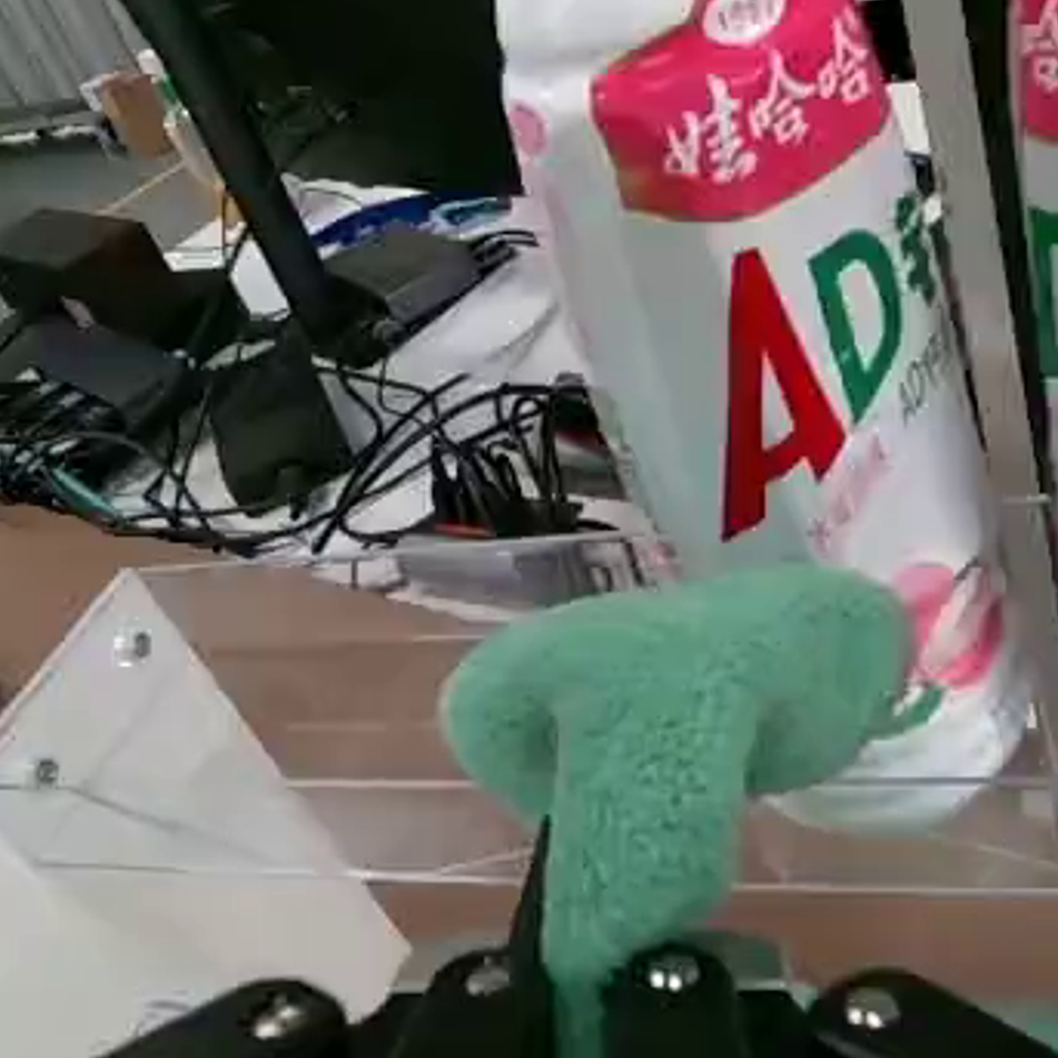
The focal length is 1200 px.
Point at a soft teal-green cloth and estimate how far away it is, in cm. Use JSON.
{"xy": [630, 720], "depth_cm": 13.6}
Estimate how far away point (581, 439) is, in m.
0.691
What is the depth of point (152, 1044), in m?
0.099
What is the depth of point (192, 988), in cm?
34.2
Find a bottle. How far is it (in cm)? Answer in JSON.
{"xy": [704, 134], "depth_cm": 15.4}
